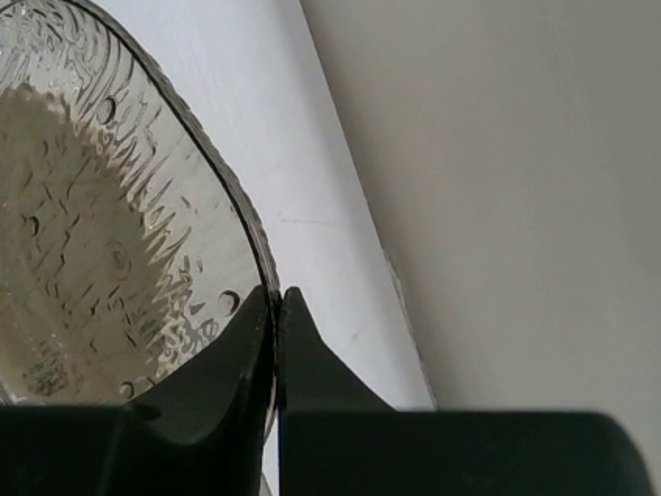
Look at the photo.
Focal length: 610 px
Q: Which is nearer to the camera, would you say: the translucent speckled plate located at (77, 209) or the back wall located at (552, 85)?
1. the translucent speckled plate 2. the back wall
A: 1
Q: Could you estimate how far point (537, 83) is from the camera?
1. 22.7 centimetres 2. 41.2 centimetres 3. 12.5 centimetres
A: 2
Q: In the actual world, the back wall located at (552, 85) is how far from the translucent speckled plate located at (77, 209)?
1. 10.1 centimetres 2. 57.9 centimetres 3. 32.3 centimetres 4. 18.0 centimetres
A: 3
Q: Taking depth into account, what's the distance between point (632, 180) and point (448, 67)?
1. 14.8 centimetres 2. 40.1 centimetres 3. 24.4 centimetres
A: 1
Q: What is the Euclidean distance between point (591, 356) and point (613, 46)?
1. 7.5 centimetres 2. 22.8 centimetres 3. 13.0 centimetres
A: 2
Q: What's the camera's distance to point (591, 356)?
1. 24.5 centimetres 2. 172.7 centimetres 3. 90.1 centimetres 4. 47.0 centimetres
A: 4
